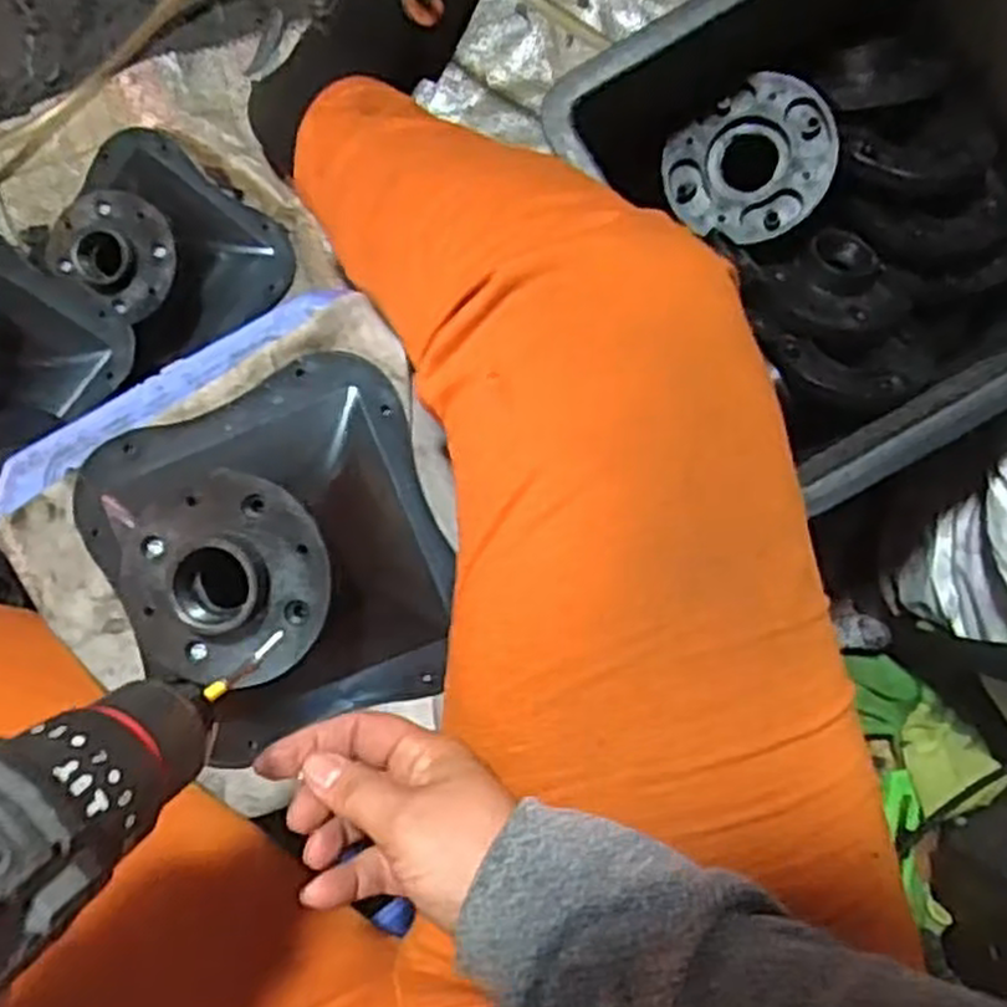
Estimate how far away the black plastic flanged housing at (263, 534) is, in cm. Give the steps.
Edge pixels: (288, 364), (432, 696)
Physical span ≈ 17.7 cm
Span in pixels = √((432 - 288)² + (696 - 364)²) = 362 px
Focal length ≈ 920 px
Distance from the camera = focal length · physical span / span in pixels = 920 · 17.7 / 362 = 45.0 cm
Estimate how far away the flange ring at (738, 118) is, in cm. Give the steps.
Edge pixels: (678, 219), (829, 105)
Physical span ≈ 11.1 cm
Span in pixels = √((829 - 678)² + (219 - 105)²) = 189 px
Distance from the camera = focal length · physical span / span in pixels = 920 · 11.1 / 189 = 54.0 cm
